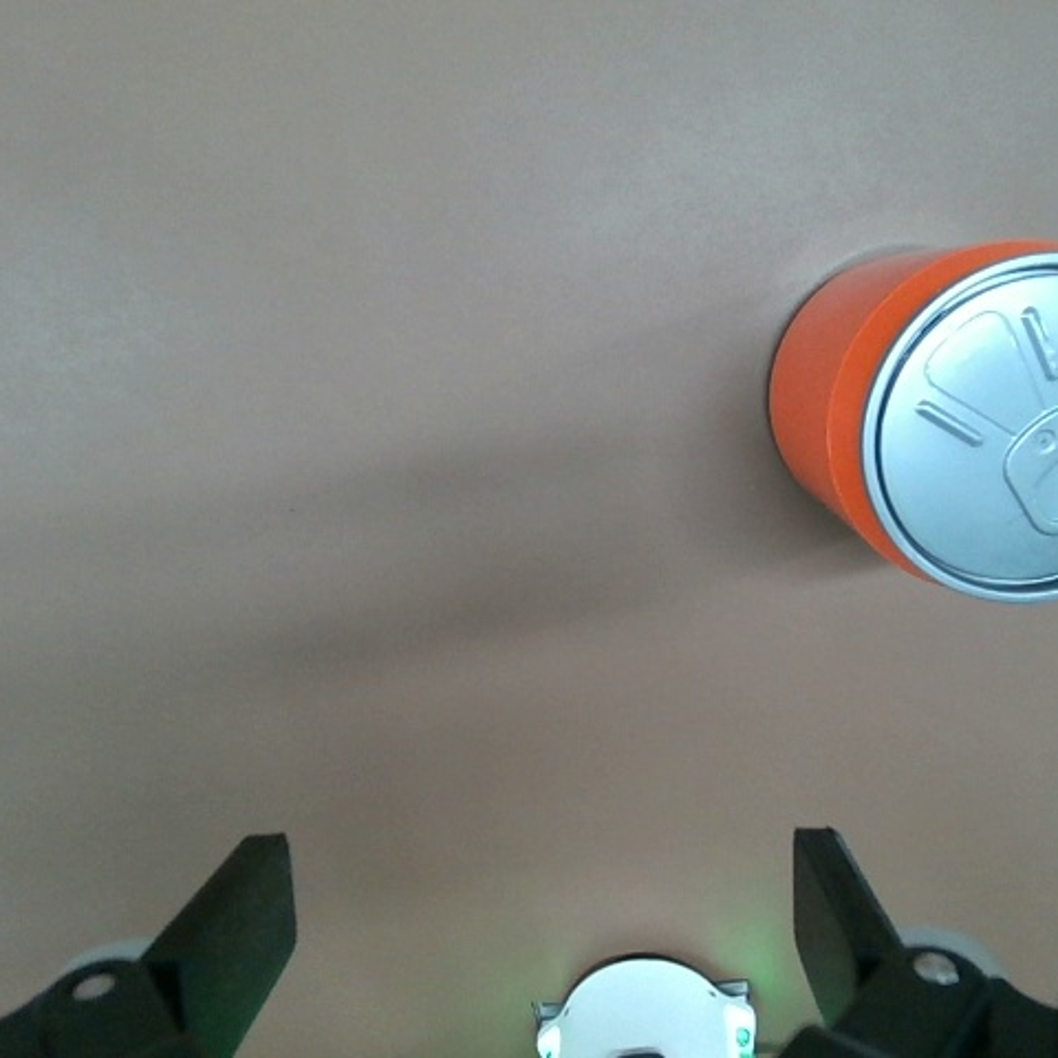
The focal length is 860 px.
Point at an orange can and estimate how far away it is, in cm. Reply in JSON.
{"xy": [999, 406], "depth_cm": 39.1}
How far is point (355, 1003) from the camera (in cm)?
74.4
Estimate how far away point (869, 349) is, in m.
0.407
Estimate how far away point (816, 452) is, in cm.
47.3
